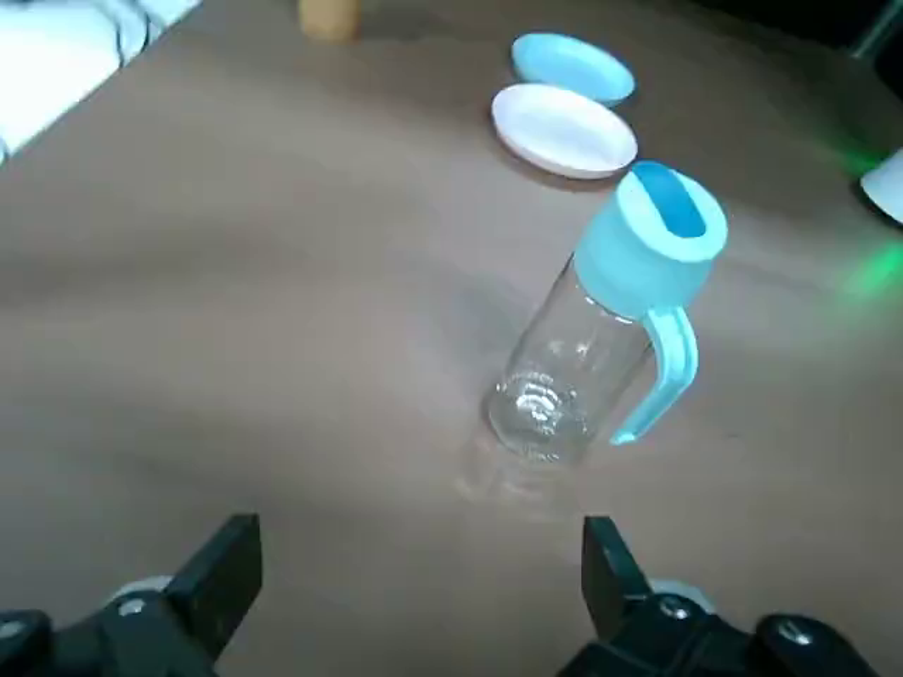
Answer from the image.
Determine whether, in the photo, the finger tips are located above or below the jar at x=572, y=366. The finger tips appear below the jar at x=572, y=366 in the photo.
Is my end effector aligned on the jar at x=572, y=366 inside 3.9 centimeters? no
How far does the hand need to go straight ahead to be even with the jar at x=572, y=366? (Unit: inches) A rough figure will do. That'd be 7 inches.
